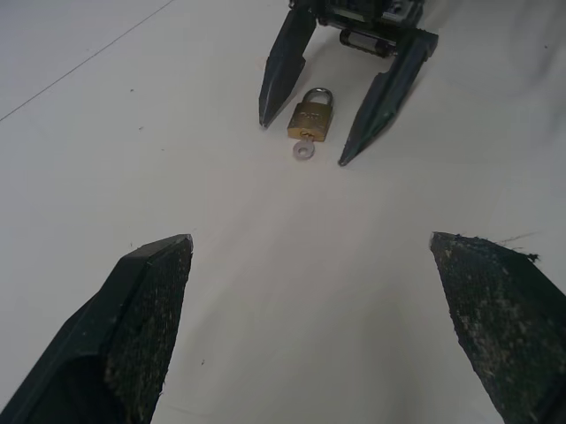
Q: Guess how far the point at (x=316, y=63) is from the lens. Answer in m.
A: About 0.254 metres from the camera.
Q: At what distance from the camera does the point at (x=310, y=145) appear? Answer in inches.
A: The point at (x=310, y=145) sits about 8.5 inches away.
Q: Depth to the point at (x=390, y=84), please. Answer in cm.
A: I'd estimate 19.3 centimetres.
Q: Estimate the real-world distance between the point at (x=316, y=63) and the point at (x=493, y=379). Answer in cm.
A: approx 23.3 centimetres
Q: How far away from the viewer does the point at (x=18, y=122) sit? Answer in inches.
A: It's roughly 11.4 inches from the lens.
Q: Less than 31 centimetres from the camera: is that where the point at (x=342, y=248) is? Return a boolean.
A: True
